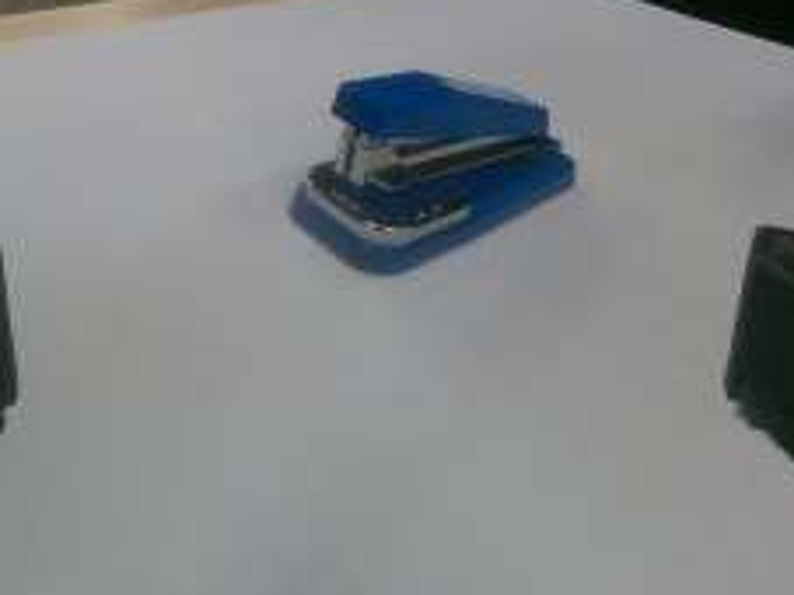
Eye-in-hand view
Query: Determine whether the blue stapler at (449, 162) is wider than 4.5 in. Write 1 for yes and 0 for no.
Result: 0
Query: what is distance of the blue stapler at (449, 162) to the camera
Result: 0.300 m
